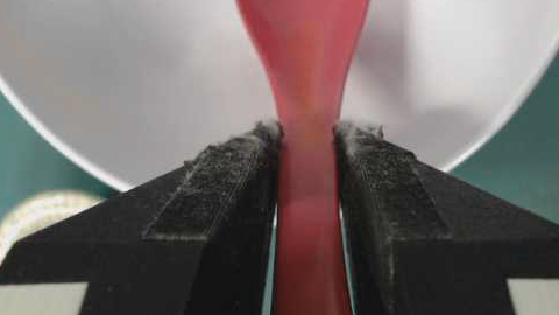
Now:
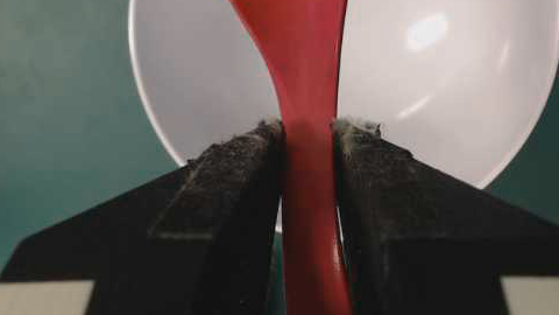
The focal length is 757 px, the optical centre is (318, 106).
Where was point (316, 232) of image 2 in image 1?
moved
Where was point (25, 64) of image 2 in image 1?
out of view
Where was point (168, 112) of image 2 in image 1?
[4, 32]
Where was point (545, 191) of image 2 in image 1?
[558, 101]
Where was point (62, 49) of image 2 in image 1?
out of view
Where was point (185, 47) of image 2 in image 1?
out of view
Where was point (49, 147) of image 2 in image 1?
out of view
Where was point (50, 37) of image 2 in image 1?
out of view
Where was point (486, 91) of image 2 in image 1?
out of view
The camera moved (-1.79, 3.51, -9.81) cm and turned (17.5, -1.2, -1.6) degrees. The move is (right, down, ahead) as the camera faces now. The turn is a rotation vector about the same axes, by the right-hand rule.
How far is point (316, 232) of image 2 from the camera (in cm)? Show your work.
Same point in image 1: it moved, so can't triangulate
Estimated depth ≈ 16.0 cm
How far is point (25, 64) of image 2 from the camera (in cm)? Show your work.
Same point in image 1: out of view, so can't triangulate
Estimated depth ≈ 36.7 cm
